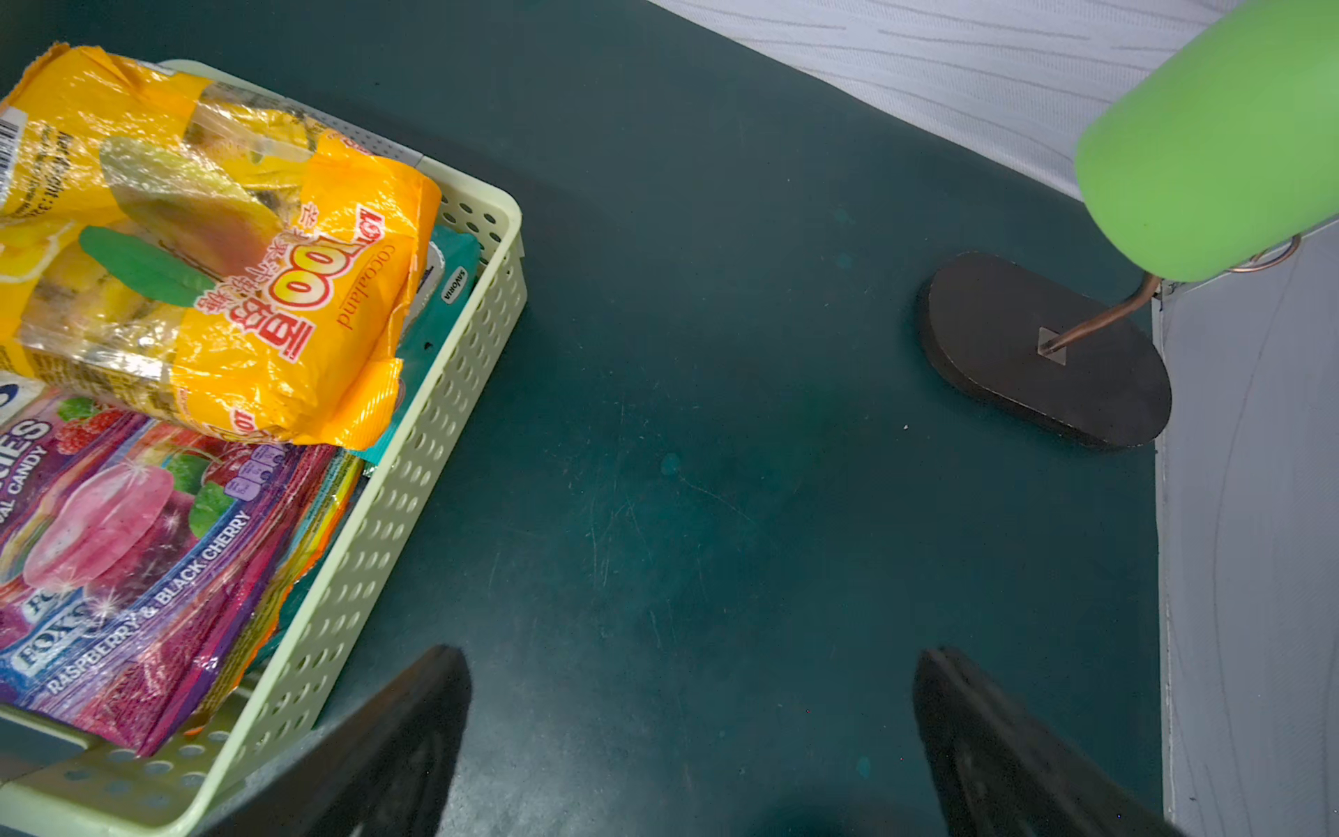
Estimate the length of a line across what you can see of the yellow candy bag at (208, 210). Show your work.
True size ≈ 14.7 cm
Edge pixels: (152, 414), (242, 89)
Size in the image = sqrt((242 - 152)^2 + (414 - 89)^2) = 337 px
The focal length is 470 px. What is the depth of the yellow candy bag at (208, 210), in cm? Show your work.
Distance from the camera = focal length * true size / size in the image = 470 * 14.7 / 337 = 20.5 cm
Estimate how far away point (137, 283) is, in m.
0.189
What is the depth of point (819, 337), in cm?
38.0
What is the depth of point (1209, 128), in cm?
17.6
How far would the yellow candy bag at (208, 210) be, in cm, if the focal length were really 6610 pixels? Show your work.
Distance from the camera = focal length * true size / size in the image = 6610 * 14.7 / 337 = 288.3 cm
